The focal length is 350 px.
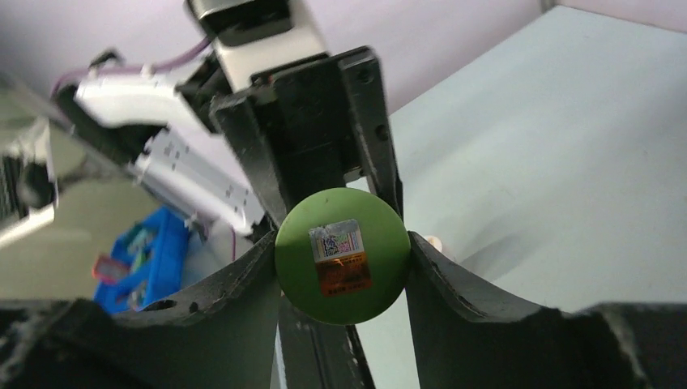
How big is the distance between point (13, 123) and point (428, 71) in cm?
87.4

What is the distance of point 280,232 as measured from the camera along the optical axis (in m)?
0.121

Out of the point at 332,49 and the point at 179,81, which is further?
the point at 332,49

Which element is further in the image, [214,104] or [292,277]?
[214,104]

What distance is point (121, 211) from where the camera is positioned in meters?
1.018

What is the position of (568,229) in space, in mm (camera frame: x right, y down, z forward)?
(299, 45, 466)

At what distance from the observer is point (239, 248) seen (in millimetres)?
806

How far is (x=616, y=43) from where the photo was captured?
630 millimetres

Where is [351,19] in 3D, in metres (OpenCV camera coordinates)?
(0.010, -0.377, 0.738)

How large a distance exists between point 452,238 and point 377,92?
1.324 ft

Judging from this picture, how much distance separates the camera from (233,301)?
7.3 cm

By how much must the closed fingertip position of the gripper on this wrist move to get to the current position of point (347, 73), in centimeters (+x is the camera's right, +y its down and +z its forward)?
(0.1, -8.2, 3.6)

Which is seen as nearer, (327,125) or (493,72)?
(327,125)

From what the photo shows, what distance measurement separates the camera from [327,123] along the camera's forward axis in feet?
0.707

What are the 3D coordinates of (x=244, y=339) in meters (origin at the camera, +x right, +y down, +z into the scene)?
(-0.023, 0.032, 0.077)

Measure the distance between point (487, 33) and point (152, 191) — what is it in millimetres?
877

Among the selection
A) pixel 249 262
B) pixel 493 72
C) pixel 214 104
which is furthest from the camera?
pixel 493 72

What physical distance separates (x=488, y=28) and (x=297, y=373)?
0.846m

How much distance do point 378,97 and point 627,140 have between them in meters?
0.500

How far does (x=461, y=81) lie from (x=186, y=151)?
0.600 meters

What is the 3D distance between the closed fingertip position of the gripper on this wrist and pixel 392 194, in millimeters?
60

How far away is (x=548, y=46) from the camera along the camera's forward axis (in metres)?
0.715

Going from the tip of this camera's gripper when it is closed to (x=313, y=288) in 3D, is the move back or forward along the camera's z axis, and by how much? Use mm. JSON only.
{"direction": "back", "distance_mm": 30}

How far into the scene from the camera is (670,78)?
1.745 feet

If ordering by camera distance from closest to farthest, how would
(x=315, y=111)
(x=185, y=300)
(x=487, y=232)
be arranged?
(x=185, y=300), (x=315, y=111), (x=487, y=232)

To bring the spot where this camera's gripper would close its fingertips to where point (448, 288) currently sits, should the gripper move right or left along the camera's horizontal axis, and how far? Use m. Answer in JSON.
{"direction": "right", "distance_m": 0.025}

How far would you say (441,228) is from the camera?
57.1 cm
